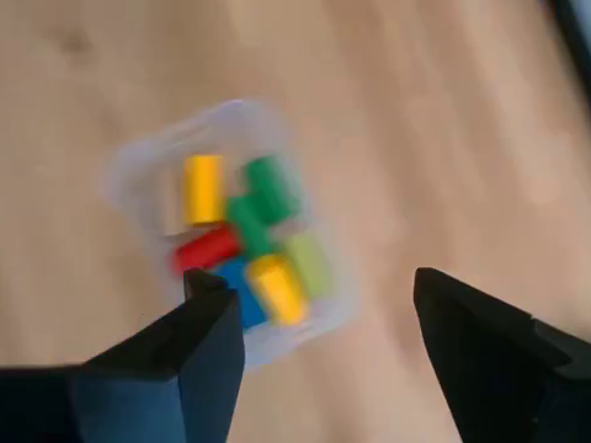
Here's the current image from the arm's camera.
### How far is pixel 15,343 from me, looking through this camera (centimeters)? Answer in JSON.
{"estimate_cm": 37.2}

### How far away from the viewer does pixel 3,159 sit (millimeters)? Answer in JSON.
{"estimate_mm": 386}

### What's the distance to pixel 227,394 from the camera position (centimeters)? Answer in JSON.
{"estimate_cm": 8.5}

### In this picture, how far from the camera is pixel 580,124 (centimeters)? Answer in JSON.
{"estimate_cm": 42.1}

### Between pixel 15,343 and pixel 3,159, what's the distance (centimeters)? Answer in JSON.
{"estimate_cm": 17.5}

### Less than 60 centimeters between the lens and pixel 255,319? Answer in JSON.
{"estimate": true}

